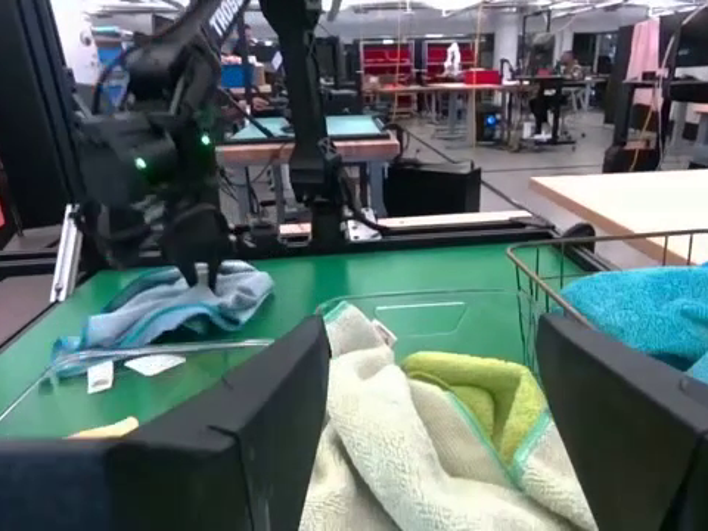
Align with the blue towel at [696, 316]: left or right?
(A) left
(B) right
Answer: B
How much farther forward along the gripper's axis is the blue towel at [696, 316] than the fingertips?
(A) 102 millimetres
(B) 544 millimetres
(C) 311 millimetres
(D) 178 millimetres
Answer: D
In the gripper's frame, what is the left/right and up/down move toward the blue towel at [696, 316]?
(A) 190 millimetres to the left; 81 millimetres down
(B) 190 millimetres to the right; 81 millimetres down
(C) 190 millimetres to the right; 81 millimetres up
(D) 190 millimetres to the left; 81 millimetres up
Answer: B
